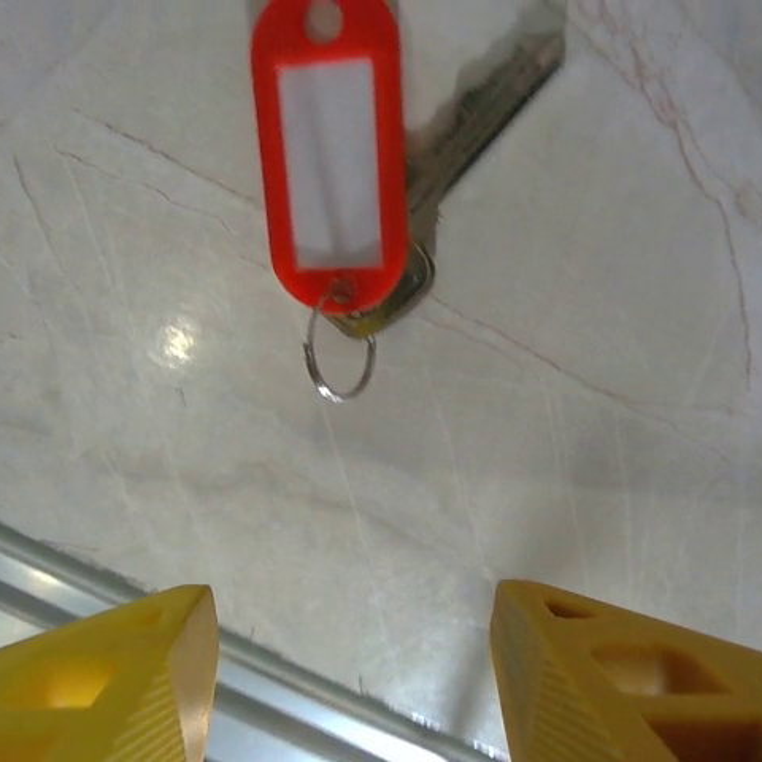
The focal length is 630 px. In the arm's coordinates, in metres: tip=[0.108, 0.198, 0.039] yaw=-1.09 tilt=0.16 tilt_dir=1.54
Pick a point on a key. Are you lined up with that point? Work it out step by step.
Key: pixel (488, 107)
Going straight down, the gripper lands at: (373, 500)
Offset right in the image ≈ 0.017 m
Offset up in the image ≈ 0.070 m
Image right, in the arm's axes = (cos(yaw), sin(yaw)) = (cos(-1.09), sin(-1.09)) = (0.462, -0.887)
Image up, in the arm's axes = (-sin(yaw), cos(yaw)) = (0.887, 0.462)
Move = offset right × image right + offset up × image up = 0.017 × (0.462, -0.887) + 0.070 × (0.887, 0.462) = (0.070, 0.017) m
New position = tip + move = (0.108, 0.198) + (0.070, 0.017) = (0.178, 0.215) m
Distance to move = √(0.070² + 0.017²) = 0.072 m
Lined up (within 0.02 m)? 0.072 ≥ 0.02, so no
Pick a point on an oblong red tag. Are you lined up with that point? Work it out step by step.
Oblong red tag: pixel (329, 96)
Going straight down, the gripper lands at: (373, 500)
Offset right in the image ≈ -0.006 m
Offset up in the image ≈ 0.072 m
Image right, in the arm's axes = (cos(yaw), sin(yaw)) = (cos(-1.09), sin(-1.09)) = (0.462, -0.887)
Image up, in the arm's axes = (-sin(yaw), cos(yaw)) = (0.887, 0.462)
Move = offset right × image right + offset up × image up = -0.006 × (0.462, -0.887) + 0.072 × (0.887, 0.462) = (0.061, 0.039) m
New position = tip + move = (0.108, 0.198) + (0.061, 0.039) = (0.169, 0.237) m
Distance to move = √(0.061² + 0.039²) = 0.072 m
Lined up (within 0.02 m)? 0.072 ≥ 0.02, so no
